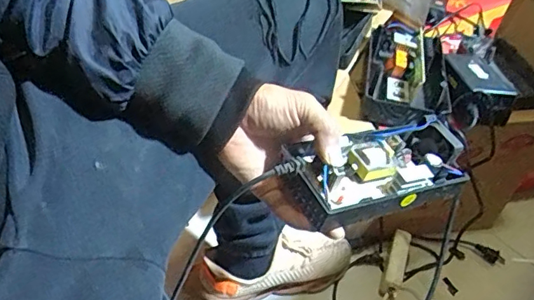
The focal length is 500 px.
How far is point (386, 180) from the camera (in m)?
0.439
